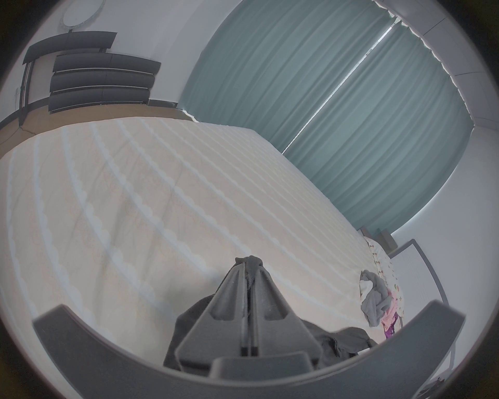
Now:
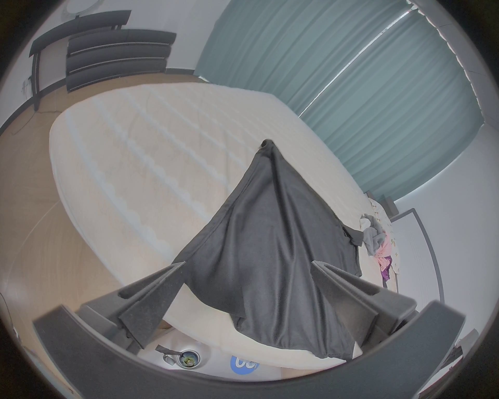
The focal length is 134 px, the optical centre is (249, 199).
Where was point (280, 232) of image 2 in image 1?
out of view
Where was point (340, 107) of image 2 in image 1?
[329, 139]
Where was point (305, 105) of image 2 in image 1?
[290, 139]
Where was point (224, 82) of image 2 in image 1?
[208, 114]
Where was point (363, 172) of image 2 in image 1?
[356, 207]
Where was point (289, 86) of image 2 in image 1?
[273, 118]
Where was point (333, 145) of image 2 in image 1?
[323, 181]
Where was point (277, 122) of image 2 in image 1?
[249, 163]
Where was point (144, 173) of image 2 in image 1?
out of view
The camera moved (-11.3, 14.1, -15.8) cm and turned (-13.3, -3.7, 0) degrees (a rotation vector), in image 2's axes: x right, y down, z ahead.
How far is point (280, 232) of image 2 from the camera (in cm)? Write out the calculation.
In image 1: out of view, so can't triangulate
Depth by eye ≈ 25.1 cm
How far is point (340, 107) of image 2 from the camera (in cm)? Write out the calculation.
In image 1: (329, 139)
Lens distortion: too large to triangulate
Depth by eye ≈ 106.0 cm
